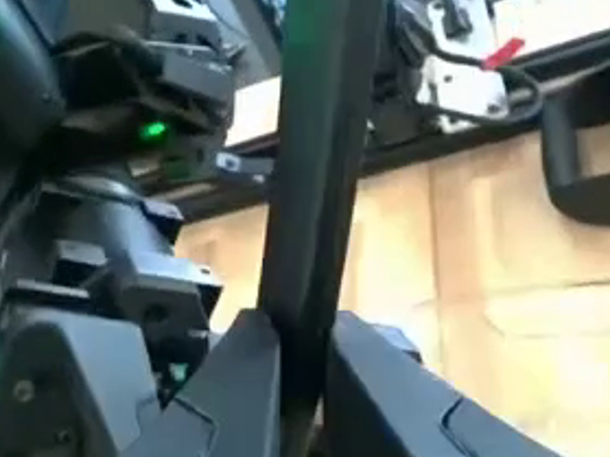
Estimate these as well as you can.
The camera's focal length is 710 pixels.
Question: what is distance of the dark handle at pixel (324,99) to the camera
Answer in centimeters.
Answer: 9.1 cm

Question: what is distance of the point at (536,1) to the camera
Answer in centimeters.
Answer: 66.4 cm

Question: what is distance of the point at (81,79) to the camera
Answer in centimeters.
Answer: 24.2 cm

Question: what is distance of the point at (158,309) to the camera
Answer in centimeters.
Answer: 19.0 cm

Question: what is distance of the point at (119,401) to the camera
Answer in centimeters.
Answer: 14.7 cm

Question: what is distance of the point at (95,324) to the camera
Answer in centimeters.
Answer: 15.8 cm

